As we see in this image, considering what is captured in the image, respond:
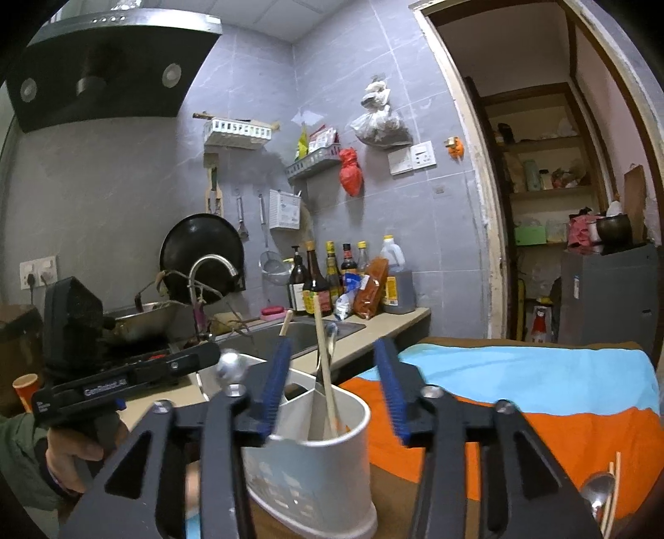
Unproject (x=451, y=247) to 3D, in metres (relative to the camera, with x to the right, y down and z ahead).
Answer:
(0.378, -0.091, 0.728)

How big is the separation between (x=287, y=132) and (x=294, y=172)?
9.70 inches

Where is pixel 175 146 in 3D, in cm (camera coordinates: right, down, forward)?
(-56.8, -48.1, 72.4)

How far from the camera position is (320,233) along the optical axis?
44.68 inches

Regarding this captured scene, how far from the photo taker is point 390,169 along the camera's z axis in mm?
824

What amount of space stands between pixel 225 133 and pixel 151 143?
286mm

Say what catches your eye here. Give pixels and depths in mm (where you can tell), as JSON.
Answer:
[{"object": "chopstick", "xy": [326, 365]}, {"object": "caddy", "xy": [316, 469], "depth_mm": 106}]

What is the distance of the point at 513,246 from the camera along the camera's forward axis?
127.4 cm

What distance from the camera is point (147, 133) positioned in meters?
0.638

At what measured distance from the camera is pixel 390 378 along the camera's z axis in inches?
3.46

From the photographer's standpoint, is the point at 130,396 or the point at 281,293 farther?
the point at 281,293

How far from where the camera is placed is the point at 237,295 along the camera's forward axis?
90.7cm

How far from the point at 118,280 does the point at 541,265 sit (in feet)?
7.669

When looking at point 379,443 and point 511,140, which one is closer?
point 379,443

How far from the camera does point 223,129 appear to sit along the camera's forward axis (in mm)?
739

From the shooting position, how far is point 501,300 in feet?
2.097

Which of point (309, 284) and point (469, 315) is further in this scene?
point (309, 284)

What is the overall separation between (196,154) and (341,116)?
61.5 cm
